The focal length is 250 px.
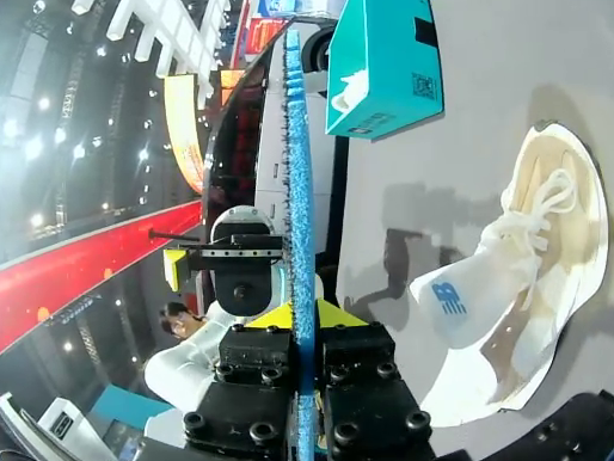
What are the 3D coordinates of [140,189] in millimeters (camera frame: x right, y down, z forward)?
(-4074, -932, 5164)

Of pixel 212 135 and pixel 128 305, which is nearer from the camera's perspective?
pixel 212 135

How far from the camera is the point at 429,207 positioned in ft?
1.342

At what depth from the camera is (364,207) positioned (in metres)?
0.762

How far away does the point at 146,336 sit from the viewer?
5265 mm

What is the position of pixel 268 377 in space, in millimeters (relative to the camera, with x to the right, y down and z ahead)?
(-12, 46, 68)

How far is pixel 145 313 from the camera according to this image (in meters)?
5.369

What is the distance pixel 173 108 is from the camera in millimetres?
4772

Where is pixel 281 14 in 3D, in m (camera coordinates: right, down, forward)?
(-0.622, -5.282, 4.544)

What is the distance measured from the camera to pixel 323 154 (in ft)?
8.659

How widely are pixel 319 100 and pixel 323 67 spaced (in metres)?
0.420

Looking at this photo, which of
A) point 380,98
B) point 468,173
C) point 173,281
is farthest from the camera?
point 380,98

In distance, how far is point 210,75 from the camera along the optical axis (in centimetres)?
518.0

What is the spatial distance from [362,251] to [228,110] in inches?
93.69

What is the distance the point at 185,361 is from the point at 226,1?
8138 millimetres

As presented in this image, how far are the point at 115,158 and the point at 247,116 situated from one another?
13.249 feet

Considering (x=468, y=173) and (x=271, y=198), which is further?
(x=271, y=198)

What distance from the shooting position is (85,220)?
3760 mm

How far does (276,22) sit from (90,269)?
23.362 feet

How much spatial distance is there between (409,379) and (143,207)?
672.1 centimetres

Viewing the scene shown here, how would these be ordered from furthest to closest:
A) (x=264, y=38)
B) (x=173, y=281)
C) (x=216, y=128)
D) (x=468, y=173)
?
(x=264, y=38) → (x=216, y=128) → (x=468, y=173) → (x=173, y=281)

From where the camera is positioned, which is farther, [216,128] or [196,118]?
[196,118]

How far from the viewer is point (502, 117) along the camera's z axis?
0.713ft
